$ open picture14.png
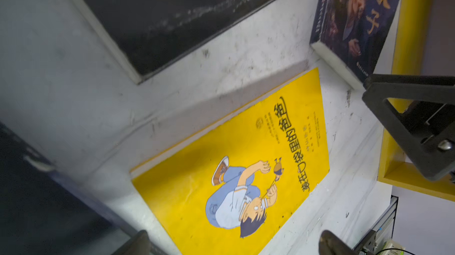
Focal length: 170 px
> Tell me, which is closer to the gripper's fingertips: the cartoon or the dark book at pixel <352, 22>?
cartoon
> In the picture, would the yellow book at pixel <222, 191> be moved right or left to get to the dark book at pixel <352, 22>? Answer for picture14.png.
right
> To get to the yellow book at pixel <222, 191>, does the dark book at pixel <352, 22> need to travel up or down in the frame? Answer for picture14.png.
down
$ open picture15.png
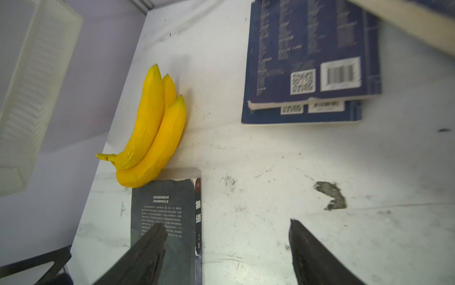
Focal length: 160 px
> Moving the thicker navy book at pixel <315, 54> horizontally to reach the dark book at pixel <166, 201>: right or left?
left
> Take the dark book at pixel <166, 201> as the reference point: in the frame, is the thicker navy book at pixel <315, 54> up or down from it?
up
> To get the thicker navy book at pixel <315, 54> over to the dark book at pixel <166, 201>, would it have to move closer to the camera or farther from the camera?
farther
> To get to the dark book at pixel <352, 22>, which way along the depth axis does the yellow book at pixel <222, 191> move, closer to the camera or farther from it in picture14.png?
farther
